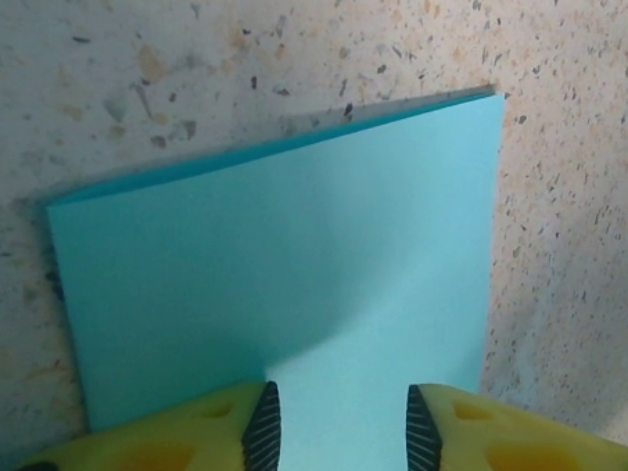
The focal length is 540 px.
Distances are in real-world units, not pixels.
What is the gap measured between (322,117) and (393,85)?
0.060 feet

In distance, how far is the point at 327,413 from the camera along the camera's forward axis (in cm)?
11.3

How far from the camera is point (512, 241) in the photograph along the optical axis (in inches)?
5.92

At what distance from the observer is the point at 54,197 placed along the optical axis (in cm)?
6.4

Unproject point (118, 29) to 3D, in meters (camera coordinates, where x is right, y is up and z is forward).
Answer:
(-0.023, 0.024, 0.063)

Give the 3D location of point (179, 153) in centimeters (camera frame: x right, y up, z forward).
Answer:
(-1.8, 1.1, 7.3)

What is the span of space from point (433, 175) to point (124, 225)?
67 millimetres

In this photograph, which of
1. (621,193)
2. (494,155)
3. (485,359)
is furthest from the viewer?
(621,193)

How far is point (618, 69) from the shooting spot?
173 millimetres

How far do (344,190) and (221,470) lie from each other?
5.0 cm

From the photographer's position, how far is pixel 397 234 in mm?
112

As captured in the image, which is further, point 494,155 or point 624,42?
point 624,42

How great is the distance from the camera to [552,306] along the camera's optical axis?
185 mm

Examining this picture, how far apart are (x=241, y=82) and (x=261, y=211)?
20 mm

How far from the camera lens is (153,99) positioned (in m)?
0.07

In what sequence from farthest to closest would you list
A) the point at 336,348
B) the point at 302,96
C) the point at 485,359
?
the point at 485,359
the point at 336,348
the point at 302,96

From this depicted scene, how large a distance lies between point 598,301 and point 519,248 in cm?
9.4

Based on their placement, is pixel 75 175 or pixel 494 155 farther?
pixel 494 155

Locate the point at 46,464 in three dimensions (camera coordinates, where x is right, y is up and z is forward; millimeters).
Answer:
(-32, -27, 66)

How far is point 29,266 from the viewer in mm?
64

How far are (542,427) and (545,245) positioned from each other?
107 mm

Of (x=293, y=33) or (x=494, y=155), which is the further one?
(x=494, y=155)

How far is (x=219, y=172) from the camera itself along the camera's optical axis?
0.254 feet
